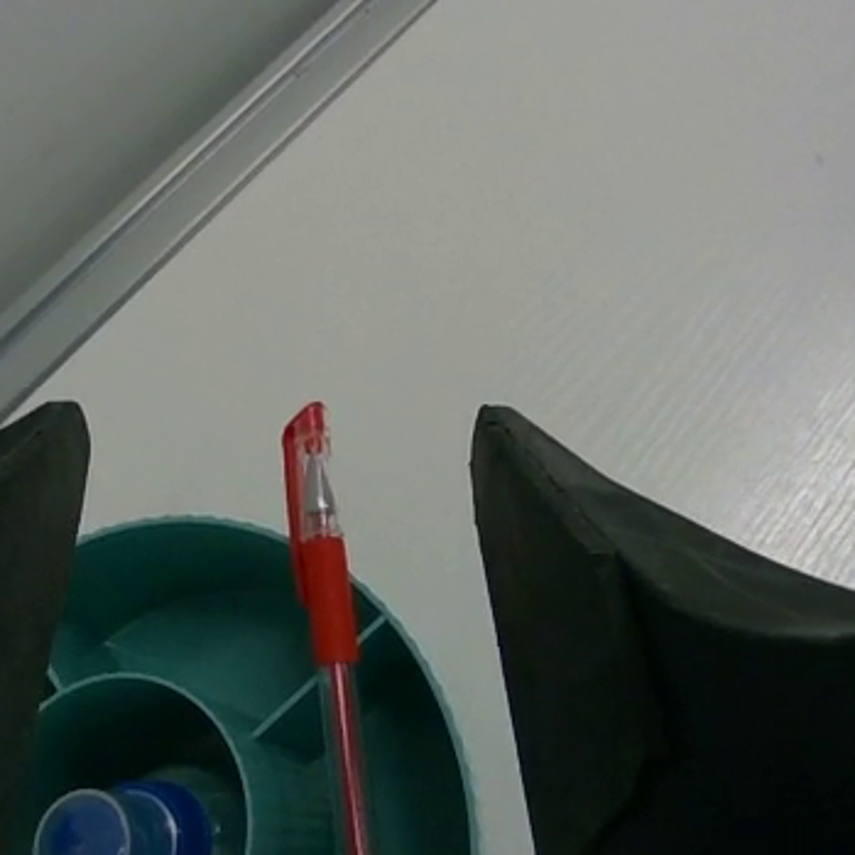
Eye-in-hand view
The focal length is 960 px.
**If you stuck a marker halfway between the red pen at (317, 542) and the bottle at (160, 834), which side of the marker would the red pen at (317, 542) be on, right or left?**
Right

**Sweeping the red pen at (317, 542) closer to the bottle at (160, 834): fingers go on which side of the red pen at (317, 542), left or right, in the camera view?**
Right

